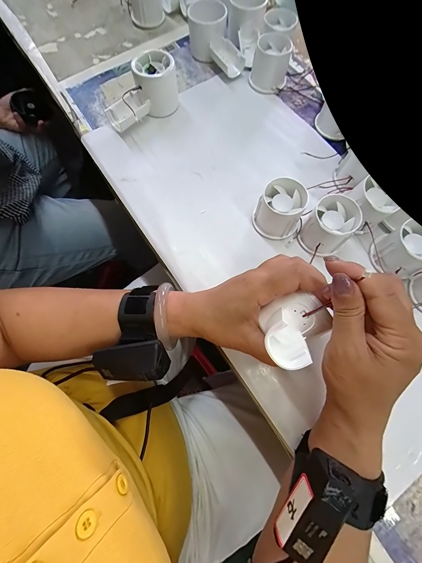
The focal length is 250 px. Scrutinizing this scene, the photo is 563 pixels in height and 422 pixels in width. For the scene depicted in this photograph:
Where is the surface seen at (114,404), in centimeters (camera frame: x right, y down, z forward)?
(-11.0, 14.0, 29.1)

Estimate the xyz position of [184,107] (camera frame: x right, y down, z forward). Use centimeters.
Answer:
(-4.0, -26.6, 38.9)

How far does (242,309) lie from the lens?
0.744ft

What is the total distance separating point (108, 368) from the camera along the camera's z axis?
241 millimetres

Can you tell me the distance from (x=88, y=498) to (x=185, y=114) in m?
0.451

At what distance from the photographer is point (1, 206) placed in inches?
17.59

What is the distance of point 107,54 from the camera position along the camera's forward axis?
0.427m

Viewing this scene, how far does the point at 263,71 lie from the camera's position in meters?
0.383

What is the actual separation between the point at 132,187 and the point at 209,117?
0.529 feet

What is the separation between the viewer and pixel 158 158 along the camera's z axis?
0.358 meters

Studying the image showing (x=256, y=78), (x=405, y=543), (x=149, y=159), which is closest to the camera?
(x=405, y=543)

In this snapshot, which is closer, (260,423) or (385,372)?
(385,372)

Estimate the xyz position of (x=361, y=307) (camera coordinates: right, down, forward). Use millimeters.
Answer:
(106, 19, 181)

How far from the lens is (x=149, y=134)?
0.378m

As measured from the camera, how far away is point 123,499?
17.6 centimetres

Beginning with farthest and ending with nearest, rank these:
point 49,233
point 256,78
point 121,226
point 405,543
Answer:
point 121,226, point 49,233, point 256,78, point 405,543

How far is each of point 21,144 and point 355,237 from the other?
2.575 ft

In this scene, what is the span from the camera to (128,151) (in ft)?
1.204

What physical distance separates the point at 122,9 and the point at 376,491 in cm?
76.5

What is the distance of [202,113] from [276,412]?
1.356ft

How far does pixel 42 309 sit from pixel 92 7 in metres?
0.588

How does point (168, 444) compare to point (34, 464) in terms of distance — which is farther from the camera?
point (168, 444)

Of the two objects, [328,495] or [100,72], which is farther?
[100,72]
